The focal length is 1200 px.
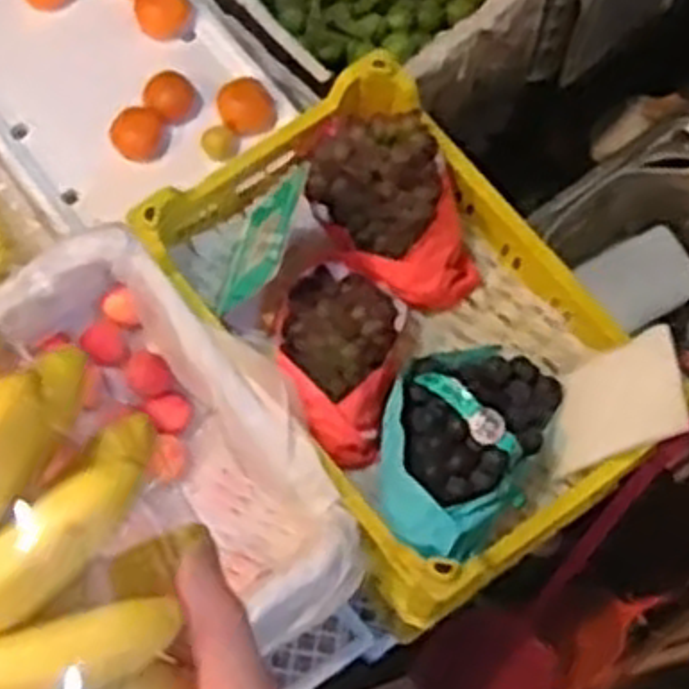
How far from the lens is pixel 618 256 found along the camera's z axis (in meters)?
1.52

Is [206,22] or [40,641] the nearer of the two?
[40,641]

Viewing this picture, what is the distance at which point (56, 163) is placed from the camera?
135.0 centimetres

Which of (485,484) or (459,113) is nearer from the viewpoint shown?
(485,484)

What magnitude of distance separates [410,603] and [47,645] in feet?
2.38

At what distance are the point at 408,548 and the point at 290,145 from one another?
0.42m

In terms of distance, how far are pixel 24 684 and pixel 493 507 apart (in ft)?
2.27

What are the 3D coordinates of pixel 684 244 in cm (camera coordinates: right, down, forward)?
(42.6, -12.4, 154.3)

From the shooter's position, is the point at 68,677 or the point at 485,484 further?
the point at 485,484

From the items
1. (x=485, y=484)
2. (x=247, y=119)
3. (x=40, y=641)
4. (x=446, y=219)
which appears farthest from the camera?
(x=247, y=119)

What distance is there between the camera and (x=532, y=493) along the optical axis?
108.1 cm

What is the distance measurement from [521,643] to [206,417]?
501 millimetres

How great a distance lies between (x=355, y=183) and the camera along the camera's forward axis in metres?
1.14

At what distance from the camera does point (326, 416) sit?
1067 millimetres

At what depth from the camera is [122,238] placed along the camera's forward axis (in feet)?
3.64

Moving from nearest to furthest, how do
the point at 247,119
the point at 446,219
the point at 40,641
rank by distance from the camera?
1. the point at 40,641
2. the point at 446,219
3. the point at 247,119

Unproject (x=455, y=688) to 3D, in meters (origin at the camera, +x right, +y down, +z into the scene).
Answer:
(0.137, 0.422, 1.456)

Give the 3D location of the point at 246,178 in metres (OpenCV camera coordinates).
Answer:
(-0.097, -0.163, 1.193)

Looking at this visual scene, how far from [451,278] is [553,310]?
0.339ft

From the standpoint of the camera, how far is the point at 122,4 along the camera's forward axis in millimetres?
1423

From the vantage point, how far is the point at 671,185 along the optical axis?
5.029ft

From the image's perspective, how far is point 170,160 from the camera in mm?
1356

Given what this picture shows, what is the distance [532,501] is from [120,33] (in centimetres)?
74.1
